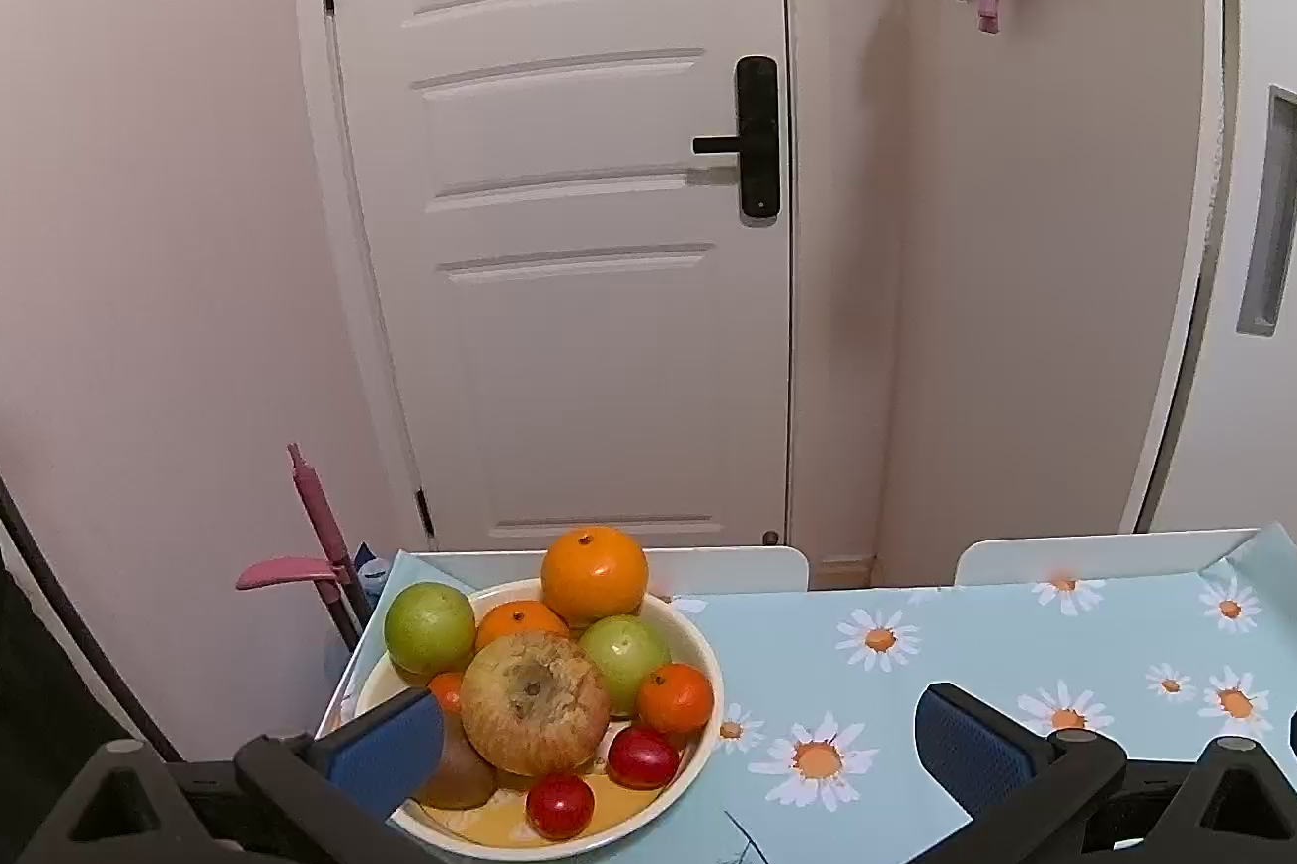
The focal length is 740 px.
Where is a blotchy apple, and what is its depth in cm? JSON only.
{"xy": [537, 703], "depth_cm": 32.1}
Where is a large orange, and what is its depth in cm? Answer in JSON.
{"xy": [593, 575], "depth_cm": 39.7}
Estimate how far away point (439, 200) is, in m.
1.131
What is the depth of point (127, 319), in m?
0.662
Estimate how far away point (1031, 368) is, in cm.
70.1
